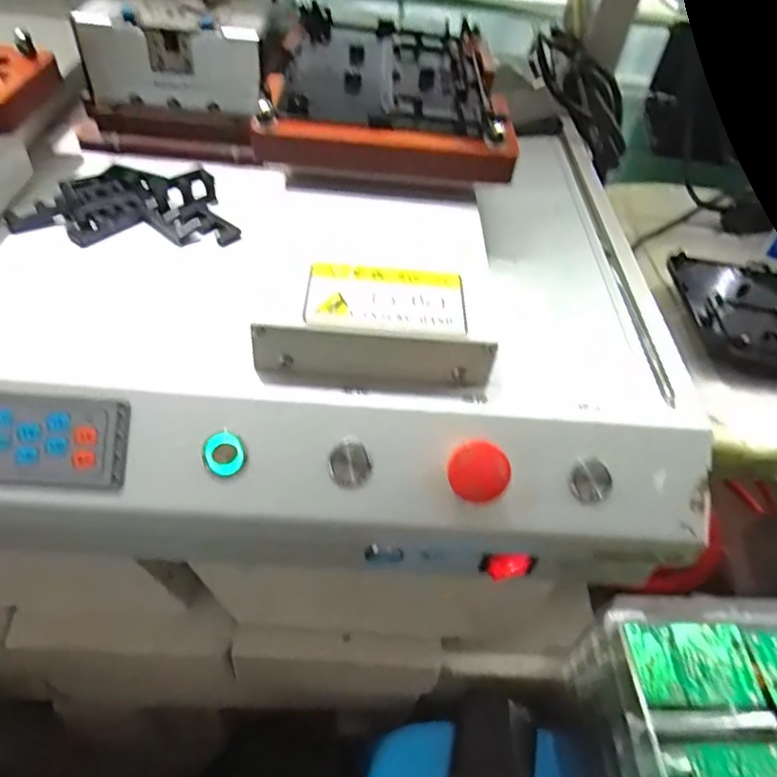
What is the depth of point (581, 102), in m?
0.530
